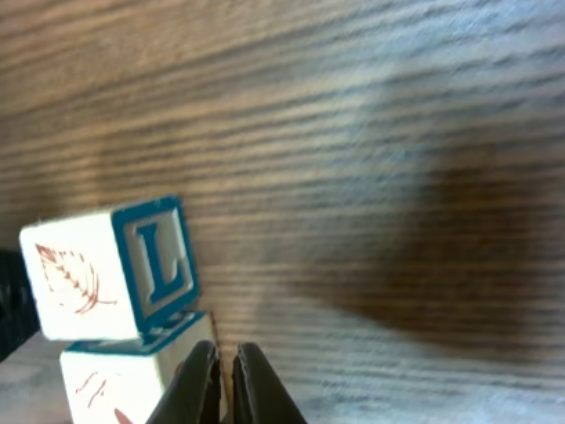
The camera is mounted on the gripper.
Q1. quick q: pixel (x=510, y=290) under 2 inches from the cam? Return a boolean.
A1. false

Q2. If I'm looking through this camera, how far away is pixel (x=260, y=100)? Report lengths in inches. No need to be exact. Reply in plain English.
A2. The camera depth at pixel (x=260, y=100) is 4 inches.

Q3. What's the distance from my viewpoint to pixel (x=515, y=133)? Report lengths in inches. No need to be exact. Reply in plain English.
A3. The range from the camera to pixel (x=515, y=133) is 4 inches.

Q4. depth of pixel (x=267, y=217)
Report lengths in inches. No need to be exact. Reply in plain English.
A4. Pixel (x=267, y=217) sits 5 inches from the camera.

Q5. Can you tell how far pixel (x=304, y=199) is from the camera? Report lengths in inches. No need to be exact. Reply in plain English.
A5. From the viewpoint of this photo, pixel (x=304, y=199) is 4 inches away.

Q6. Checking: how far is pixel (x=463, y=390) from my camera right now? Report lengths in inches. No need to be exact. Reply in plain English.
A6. The distance from the camera to pixel (x=463, y=390) is 4 inches.

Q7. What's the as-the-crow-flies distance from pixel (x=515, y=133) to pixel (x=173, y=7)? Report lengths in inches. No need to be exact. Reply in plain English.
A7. The real-world distance between pixel (x=515, y=133) and pixel (x=173, y=7) is approximately 3 inches.

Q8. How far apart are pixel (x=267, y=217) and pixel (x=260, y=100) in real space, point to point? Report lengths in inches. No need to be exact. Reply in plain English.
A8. The actual distance between pixel (x=267, y=217) and pixel (x=260, y=100) is close to 1 inch.

